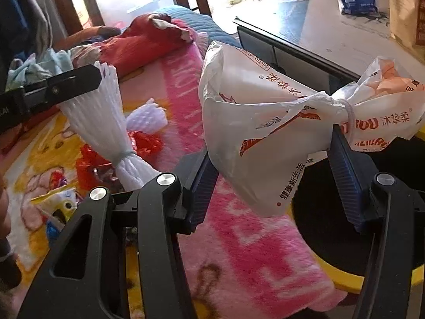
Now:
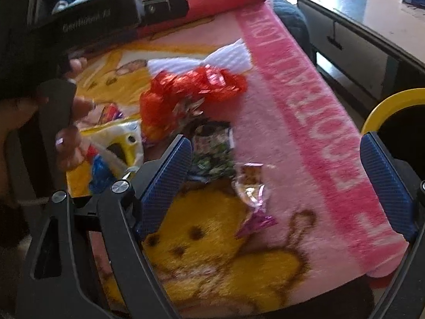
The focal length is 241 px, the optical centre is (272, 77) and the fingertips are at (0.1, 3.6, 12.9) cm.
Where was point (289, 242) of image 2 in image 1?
[199, 293]
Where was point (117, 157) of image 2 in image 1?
[60, 222]
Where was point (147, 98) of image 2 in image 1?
[79, 166]
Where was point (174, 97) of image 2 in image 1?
[99, 163]
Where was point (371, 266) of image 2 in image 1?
[278, 316]
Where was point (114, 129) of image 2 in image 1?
[54, 197]
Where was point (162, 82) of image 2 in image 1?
[89, 150]
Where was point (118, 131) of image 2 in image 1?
[58, 199]
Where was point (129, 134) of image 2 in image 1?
[66, 201]
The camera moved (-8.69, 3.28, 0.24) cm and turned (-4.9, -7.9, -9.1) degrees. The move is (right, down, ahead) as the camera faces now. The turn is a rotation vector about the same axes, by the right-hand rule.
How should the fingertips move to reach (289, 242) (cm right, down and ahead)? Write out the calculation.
In image 1: (199, 293)
Lens distortion: too large to triangulate
Depth by eye ~ 16.4 cm
Right of the camera ~ 1.4 cm
Down from the camera ~ 13.6 cm
Offset = (right, down, depth) - fingertips = (1.4, 13.6, 16.4) - (0.1, 3.6, 12.9) = (1.3, 10.0, 3.5) cm
Between the fingers? no
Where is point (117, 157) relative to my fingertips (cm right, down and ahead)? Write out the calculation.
In image 1: (60, 222)
Lens distortion: too large to triangulate
Depth by eye ~ 20.1 cm
Right of the camera ~ -16.1 cm
Down from the camera ~ 8.3 cm
Offset = (right, down, depth) - fingertips = (-16.1, 8.3, 20.1) - (0.1, 3.6, 12.9) = (-16.2, 4.7, 7.2) cm
Between the fingers? no
